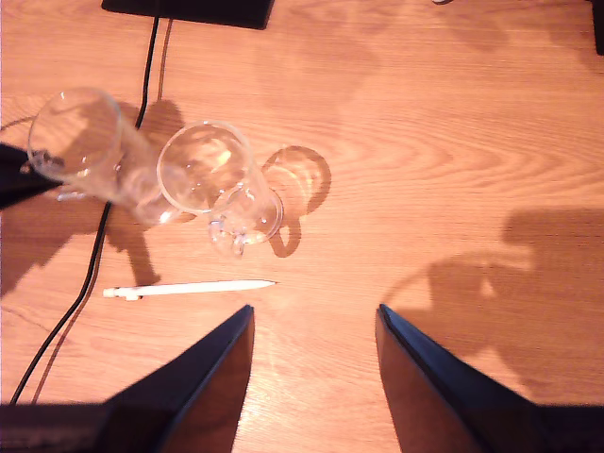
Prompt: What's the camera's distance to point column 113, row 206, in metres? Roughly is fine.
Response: Close to 0.40 m.

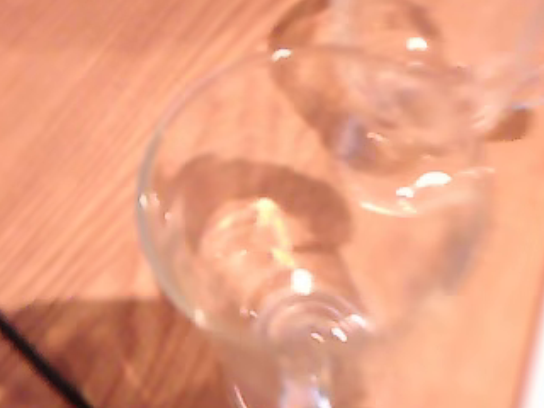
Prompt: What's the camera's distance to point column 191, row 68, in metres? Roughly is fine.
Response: Close to 0.30 m.

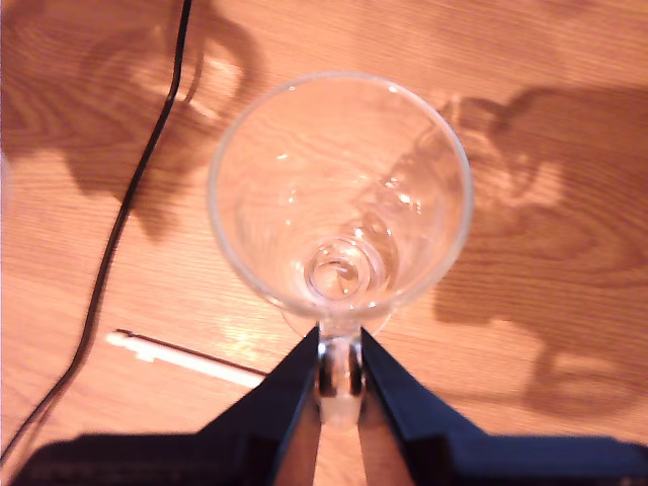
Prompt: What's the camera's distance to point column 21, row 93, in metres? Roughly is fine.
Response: Close to 0.30 m.

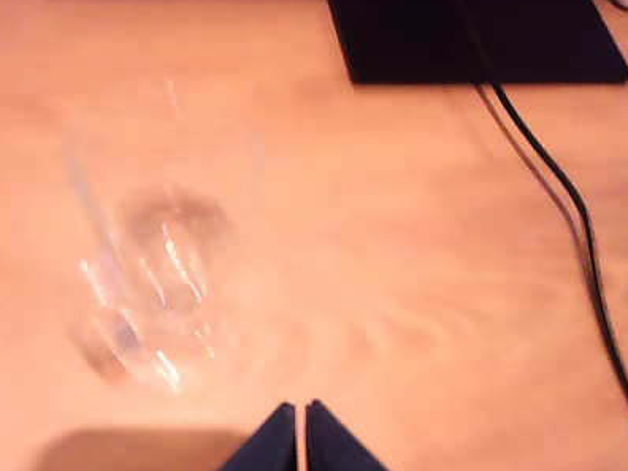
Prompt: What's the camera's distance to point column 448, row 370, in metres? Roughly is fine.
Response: Close to 0.33 m.

